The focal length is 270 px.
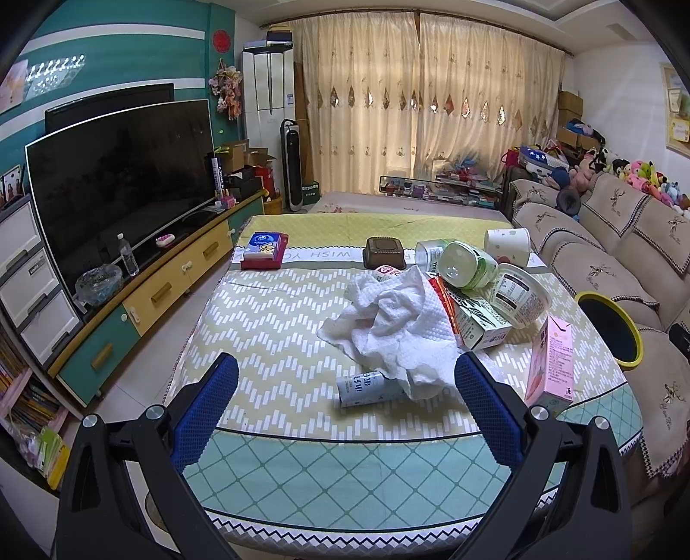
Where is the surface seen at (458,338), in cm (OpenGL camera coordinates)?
(12.0, -5.7, -25.6)

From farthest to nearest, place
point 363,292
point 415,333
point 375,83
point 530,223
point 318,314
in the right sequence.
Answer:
1. point 375,83
2. point 530,223
3. point 318,314
4. point 363,292
5. point 415,333

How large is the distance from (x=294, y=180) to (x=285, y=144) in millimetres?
373

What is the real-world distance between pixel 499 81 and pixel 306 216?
9.409 ft

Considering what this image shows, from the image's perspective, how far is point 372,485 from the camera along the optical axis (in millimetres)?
174

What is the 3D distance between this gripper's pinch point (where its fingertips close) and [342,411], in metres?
0.138

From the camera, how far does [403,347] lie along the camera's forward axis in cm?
23.3

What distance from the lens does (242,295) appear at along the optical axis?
0.375 metres

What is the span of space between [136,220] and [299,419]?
65.61 inches

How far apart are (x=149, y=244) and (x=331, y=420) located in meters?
1.680

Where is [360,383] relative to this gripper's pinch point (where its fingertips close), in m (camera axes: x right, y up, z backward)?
(0.015, -0.054, -0.095)

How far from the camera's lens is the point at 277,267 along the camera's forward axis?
436mm

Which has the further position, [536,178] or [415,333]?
[536,178]

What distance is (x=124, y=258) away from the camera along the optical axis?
103.0 cm

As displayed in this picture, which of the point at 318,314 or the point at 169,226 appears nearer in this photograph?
the point at 318,314

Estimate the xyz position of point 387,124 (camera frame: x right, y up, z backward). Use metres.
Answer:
(0.470, 1.728, -2.468)

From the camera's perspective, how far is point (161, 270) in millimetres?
1222

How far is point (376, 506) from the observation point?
6.22 inches

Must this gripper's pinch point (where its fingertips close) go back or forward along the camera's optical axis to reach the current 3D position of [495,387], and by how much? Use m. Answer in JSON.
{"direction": "back", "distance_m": 0.054}

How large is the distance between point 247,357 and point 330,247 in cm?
26.7

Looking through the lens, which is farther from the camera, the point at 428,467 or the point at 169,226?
the point at 169,226

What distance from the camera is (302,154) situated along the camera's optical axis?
8.244ft

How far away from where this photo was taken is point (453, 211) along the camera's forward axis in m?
2.186

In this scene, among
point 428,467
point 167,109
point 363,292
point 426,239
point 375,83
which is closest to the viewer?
point 428,467

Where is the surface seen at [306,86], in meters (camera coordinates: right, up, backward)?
(-0.405, 2.156, -2.290)

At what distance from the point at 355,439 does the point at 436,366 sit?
0.098 meters

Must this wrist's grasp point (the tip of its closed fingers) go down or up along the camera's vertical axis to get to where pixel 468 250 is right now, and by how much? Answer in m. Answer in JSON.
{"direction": "up", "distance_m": 0.074}
